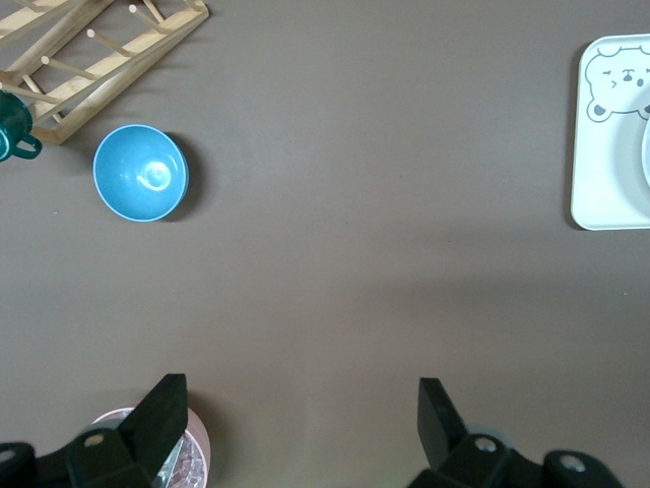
Answer: to be horizontally centred in the photo, the tray near (610, 195) moves left.
Horizontal move in the image needed to bring the tray near (610, 195) to the blue bowl near (138, 167): left.
